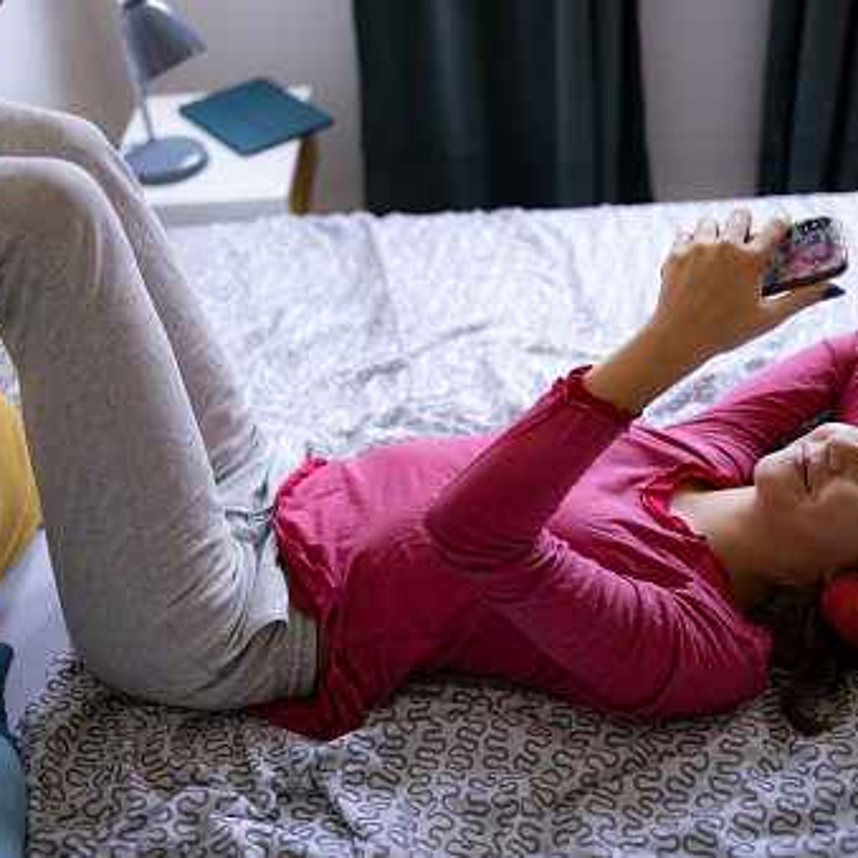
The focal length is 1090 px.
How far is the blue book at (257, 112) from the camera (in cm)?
252.9
